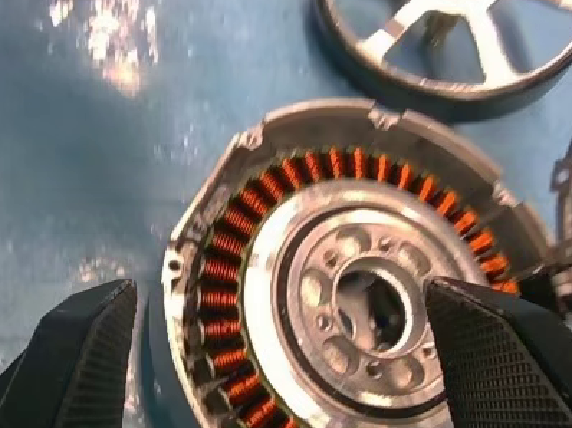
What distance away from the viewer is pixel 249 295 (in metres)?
0.117

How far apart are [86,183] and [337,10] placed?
8.9 cm

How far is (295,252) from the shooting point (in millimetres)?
124

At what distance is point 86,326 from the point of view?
0.247 feet

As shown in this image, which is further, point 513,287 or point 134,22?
point 134,22

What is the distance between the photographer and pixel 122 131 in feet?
0.496

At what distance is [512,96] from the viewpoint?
0.557 ft

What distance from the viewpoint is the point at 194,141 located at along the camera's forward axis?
15.7 centimetres

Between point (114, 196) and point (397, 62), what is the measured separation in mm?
102

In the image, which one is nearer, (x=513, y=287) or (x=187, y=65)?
(x=513, y=287)

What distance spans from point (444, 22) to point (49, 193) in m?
0.130

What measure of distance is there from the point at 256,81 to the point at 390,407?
0.100 meters

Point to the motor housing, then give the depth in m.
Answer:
(339, 306), 0.125 m

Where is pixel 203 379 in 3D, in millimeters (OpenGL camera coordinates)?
(-16, -32, -108)

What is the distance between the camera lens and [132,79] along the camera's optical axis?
158mm

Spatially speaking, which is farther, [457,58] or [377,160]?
[457,58]

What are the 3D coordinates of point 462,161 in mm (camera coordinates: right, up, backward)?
(42, 13, -145)

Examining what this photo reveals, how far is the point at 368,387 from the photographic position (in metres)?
0.119
